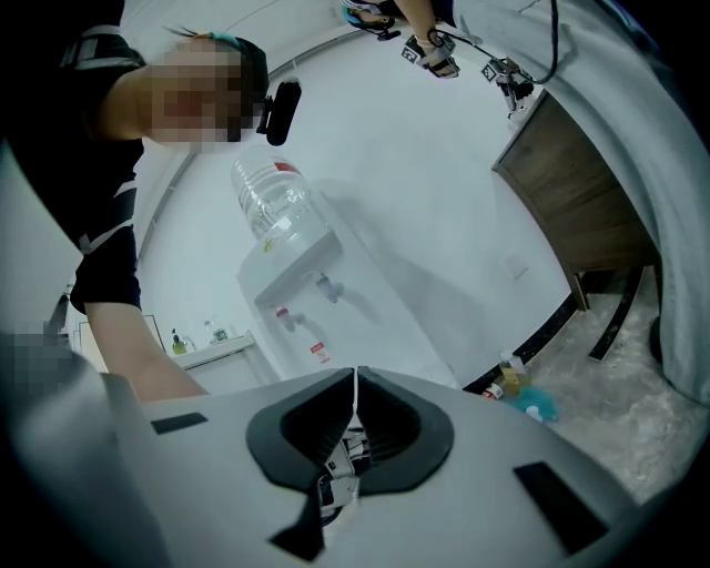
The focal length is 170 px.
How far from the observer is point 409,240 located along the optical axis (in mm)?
589

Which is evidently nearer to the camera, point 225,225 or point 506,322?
point 506,322

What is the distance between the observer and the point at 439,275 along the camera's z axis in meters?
0.562

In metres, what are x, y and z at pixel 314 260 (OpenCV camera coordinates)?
(-0.084, -0.047, 0.330)

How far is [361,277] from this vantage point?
31.0 centimetres

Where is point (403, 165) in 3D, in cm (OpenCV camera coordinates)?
(19.3, -48.3, 59.2)

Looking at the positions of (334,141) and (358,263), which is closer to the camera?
(358,263)

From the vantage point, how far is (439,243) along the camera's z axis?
56.3 cm

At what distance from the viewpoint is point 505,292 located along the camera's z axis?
0.497 meters

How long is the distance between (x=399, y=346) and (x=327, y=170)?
76.3 cm

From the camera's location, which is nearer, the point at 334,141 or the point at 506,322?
the point at 506,322

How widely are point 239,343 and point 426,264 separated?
0.909 metres

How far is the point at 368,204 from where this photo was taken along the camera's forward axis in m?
0.626

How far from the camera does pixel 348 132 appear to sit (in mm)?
648

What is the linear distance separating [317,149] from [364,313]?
83.3 centimetres

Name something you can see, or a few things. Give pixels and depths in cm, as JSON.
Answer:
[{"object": "dispenser", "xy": [292, 266], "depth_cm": 32.2}]

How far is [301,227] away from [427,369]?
348 millimetres

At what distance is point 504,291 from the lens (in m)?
0.499
